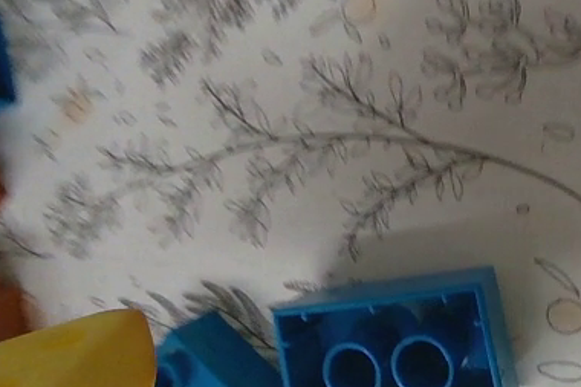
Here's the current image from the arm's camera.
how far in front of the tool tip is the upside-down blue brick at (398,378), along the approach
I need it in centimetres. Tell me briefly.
The axial distance from the jaws to the upside-down blue brick at (398,378) is 1.8 centimetres.
